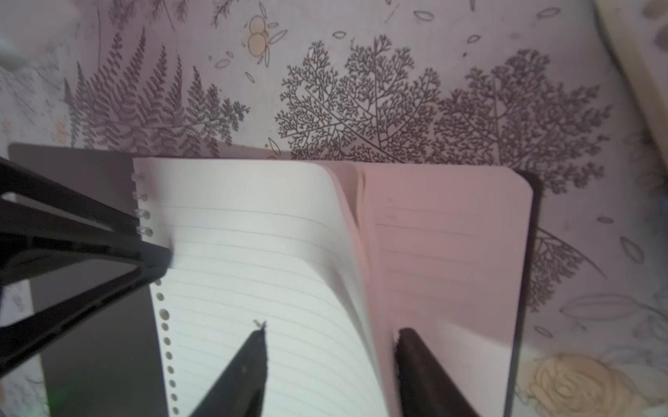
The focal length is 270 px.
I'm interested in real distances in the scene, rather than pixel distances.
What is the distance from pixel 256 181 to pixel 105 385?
0.22 meters

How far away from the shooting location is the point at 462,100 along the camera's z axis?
96 mm

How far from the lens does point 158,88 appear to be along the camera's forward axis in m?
0.15

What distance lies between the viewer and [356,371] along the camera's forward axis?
5.05 inches

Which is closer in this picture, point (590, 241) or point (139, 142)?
point (590, 241)

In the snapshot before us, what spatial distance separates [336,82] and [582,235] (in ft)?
0.34

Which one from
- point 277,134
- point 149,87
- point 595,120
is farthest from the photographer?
point 149,87

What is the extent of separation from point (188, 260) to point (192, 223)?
0.070 ft

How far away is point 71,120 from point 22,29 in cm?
7.8

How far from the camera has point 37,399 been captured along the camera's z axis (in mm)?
275

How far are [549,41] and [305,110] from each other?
0.294 feet

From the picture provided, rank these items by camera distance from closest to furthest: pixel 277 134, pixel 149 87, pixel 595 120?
1. pixel 595 120
2. pixel 277 134
3. pixel 149 87

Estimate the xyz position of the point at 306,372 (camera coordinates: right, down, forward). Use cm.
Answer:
(-1.4, 7.8, 14.0)

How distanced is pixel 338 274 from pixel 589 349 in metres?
0.09

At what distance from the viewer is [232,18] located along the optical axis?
12.4 cm

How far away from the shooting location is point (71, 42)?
0.555ft

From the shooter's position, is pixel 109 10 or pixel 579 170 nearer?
pixel 579 170

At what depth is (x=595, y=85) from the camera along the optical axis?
0.08 meters

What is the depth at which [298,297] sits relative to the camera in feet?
0.44

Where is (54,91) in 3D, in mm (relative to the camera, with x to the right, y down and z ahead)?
(-201, -78, 185)

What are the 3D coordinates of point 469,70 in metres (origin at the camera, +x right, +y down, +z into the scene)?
(0.048, -0.046, 0.094)

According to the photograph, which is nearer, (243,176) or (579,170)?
(579,170)

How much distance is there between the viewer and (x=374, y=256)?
0.11 m
